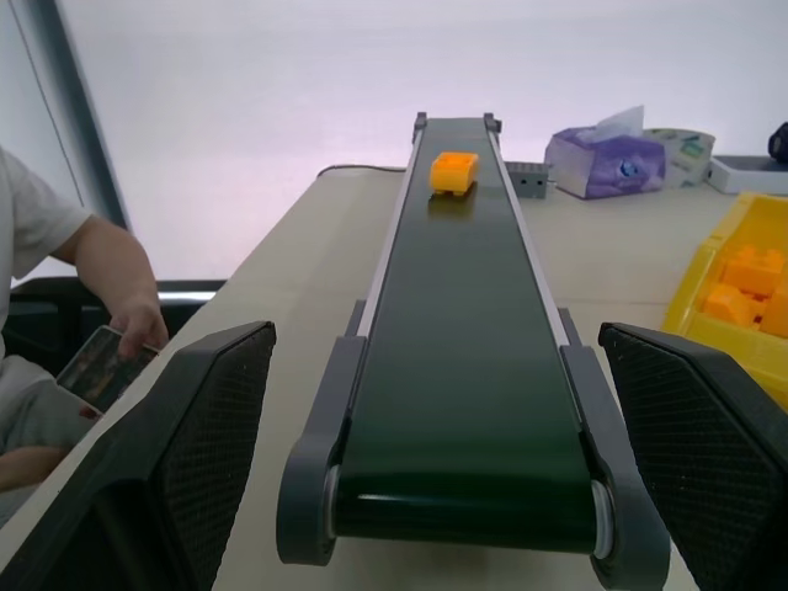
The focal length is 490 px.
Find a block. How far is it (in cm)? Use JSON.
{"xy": [452, 175], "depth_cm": 39.2}
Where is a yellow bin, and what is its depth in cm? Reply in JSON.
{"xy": [756, 221], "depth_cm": 36.7}
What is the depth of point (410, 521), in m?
0.147
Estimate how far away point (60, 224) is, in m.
0.709
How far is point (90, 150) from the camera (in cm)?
95.8
